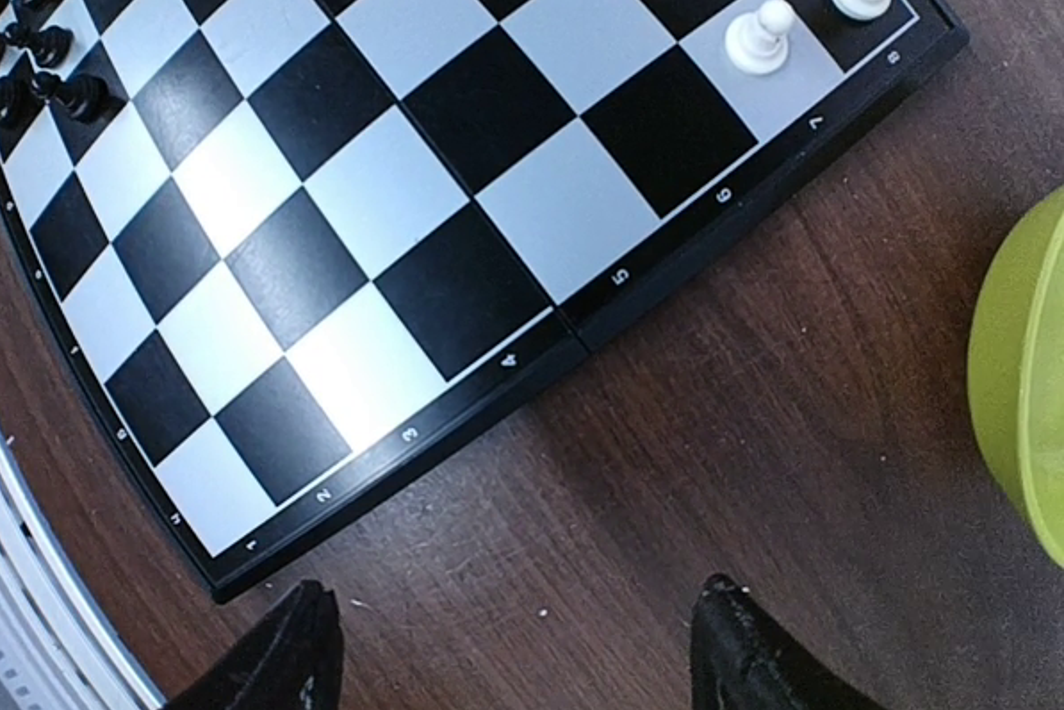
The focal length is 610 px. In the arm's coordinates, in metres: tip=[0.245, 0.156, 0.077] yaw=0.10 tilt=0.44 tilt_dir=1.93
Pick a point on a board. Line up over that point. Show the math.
Board: pixel (419, 136)
Where the gripper would land: (542, 490)
Gap right in the picture ≈ -0.028 m
Gap up in the picture ≈ 0.093 m
Picture right, in the arm's axes = (cos(yaw), sin(yaw)) = (cos(0.10), sin(0.10)) = (0.995, 0.100)
Picture up, in the arm's axes = (-sin(yaw), cos(yaw)) = (-0.100, 0.995)
Move = gap right × picture right + gap up × picture up = -0.028 × (0.995, 0.100) + 0.093 × (-0.100, 0.995) = (-0.037, 0.090) m
Goal = tip + move = (0.245, 0.156) + (-0.037, 0.090) = (0.208, 0.246) m
Distance to move = √((-0.037)² + 0.090²) = 0.097 m
Lined up already (within 0.02 m)? 0.097 ≥ 0.02, so no
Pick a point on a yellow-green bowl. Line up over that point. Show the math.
Yellow-green bowl: pixel (1018, 323)
Where the gripper would land: (542, 490)
Gap right in the picture ≈ 0.109 m
Gap up in the picture ≈ 0.045 m
Picture right, in the arm's axes = (cos(yaw), sin(yaw)) = (cos(0.10), sin(0.10)) = (0.995, 0.100)
Picture up, in the arm's axes = (-sin(yaw), cos(yaw)) = (-0.100, 0.995)
Move = gap right × picture right + gap up × picture up = 0.109 × (0.995, 0.100) + 0.045 × (-0.100, 0.995) = (0.104, 0.056) m
Goal = tip + move = (0.245, 0.156) + (0.104, 0.056) = (0.349, 0.212) m
Distance to move = √(0.104² + 0.056²) = 0.118 m
Lined up already (within 0.02 m)? 0.118 ≥ 0.02, so no
